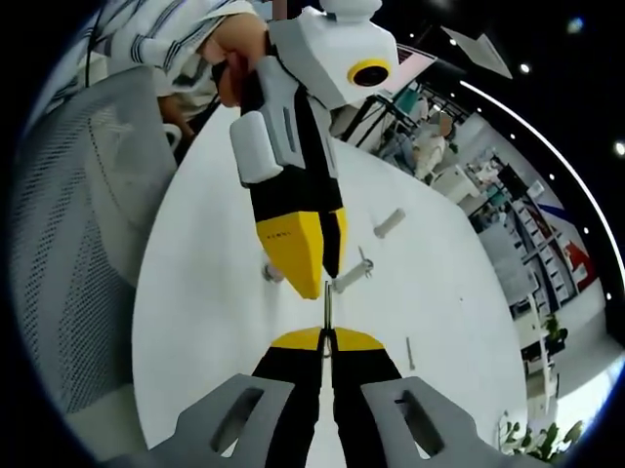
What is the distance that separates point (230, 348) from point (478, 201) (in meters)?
3.99

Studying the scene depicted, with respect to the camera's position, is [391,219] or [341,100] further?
[391,219]

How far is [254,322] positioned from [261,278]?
0.161 ft

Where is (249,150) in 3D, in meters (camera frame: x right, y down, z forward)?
(-0.032, -0.038, 0.080)

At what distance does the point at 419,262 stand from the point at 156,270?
1.402 feet

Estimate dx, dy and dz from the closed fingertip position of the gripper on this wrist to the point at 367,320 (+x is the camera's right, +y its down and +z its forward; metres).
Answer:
(0.053, 0.043, 0.121)

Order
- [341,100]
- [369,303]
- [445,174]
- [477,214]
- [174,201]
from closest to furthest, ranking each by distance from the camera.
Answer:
[341,100], [174,201], [369,303], [445,174], [477,214]

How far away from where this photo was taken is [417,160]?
75.11 inches

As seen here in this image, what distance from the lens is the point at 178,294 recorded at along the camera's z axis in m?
0.15

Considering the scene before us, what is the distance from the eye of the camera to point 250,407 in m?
0.04

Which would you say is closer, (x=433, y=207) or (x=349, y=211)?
(x=349, y=211)

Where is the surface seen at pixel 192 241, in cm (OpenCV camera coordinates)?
(-14.0, 0.3, 19.2)

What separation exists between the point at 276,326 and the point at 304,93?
0.20 m

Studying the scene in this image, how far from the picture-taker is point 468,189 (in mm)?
2701

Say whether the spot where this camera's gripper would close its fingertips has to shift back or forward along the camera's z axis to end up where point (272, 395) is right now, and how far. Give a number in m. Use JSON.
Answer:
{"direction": "back", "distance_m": 0.077}

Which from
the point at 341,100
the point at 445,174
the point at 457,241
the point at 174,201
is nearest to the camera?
the point at 341,100

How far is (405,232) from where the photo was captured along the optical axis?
42.6 centimetres

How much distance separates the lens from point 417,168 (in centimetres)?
192.6

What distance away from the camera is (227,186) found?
25.7 cm

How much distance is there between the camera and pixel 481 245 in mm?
815

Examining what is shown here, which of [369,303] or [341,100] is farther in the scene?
[369,303]

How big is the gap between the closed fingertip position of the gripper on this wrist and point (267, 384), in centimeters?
7.7

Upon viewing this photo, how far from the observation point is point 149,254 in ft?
0.51

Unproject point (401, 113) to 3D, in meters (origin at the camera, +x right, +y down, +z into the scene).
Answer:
(0.685, -1.083, 1.467)

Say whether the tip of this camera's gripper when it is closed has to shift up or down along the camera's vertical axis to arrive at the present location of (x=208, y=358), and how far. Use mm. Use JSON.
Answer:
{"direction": "down", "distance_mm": 43}

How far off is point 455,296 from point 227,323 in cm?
45.8

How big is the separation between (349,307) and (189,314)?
0.590 ft
